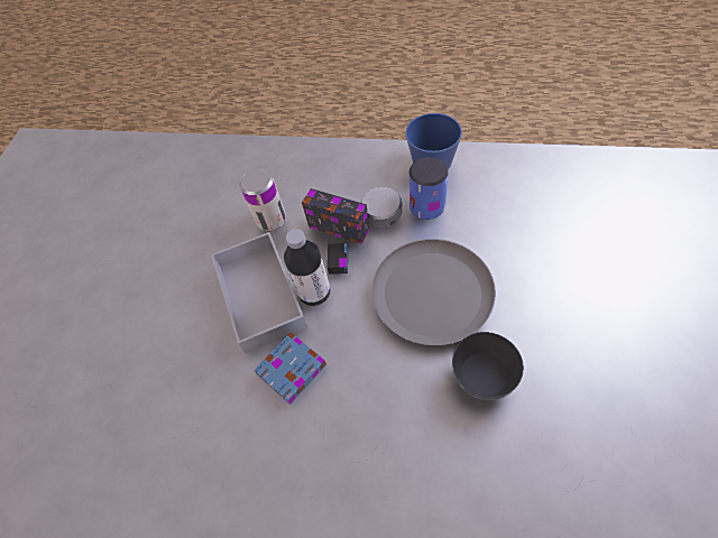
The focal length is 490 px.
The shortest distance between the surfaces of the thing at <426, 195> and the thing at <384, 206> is 0.6 in.
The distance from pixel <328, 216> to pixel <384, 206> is 4.7 in.
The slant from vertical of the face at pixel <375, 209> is 89°.
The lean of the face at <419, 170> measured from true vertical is 89°.
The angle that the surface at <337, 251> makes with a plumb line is 90°.
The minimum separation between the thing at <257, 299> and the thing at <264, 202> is 1.4 in.
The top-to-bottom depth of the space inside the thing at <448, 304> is 0.6 in.
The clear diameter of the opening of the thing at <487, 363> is 4.3 in.
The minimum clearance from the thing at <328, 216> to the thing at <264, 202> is 2.2 in.
